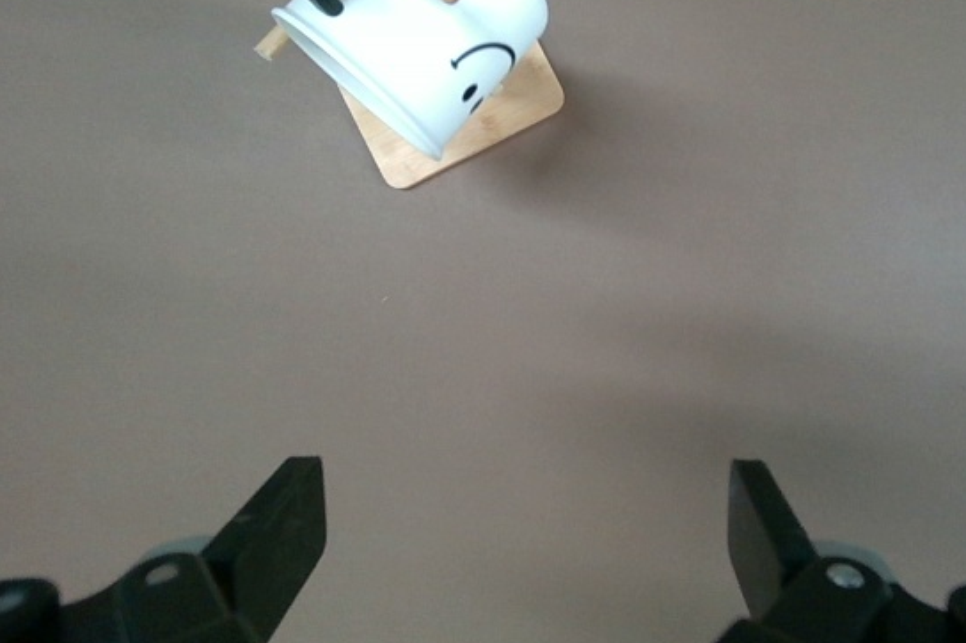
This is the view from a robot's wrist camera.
Question: Left or right of the claw is the cup at pixel (423, 32)? Reply in plain English.
Answer: left

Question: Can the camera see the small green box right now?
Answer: no

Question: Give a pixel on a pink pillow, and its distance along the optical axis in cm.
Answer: I can't spot any pink pillow.

